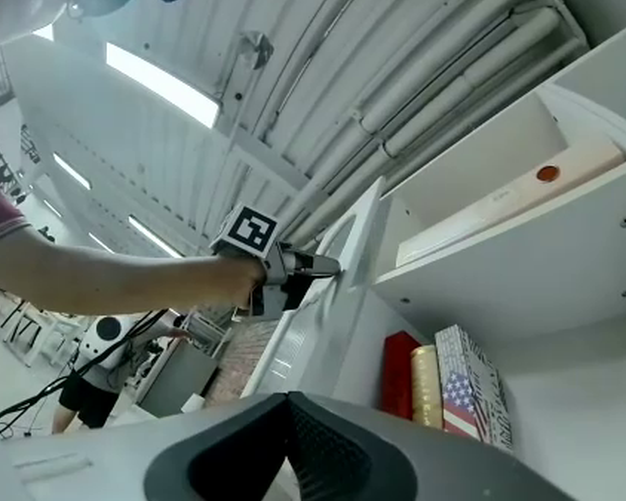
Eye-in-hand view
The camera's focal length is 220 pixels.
The distance from the camera to the spot at (122, 223) is 3.67 metres.
The spot at (490, 196) is at a depth of 0.26 metres.
In the depth comparison of the spot at (313, 478) and the spot at (212, 120), the closer one is the spot at (313, 478).
Seen from the camera, the spot at (187, 362) lies at a depth of 1.98 metres.
The spot at (427, 436) appears at a camera distance of 0.06 metres.
The Euclidean distance from the spot at (212, 120) to the spot at (490, 196) measures 1.57 metres.
The scene depth at the spot at (291, 233) is 1.84 metres.
The segment joining the spot at (427, 436) and the spot at (291, 233) has a length of 1.81 metres.
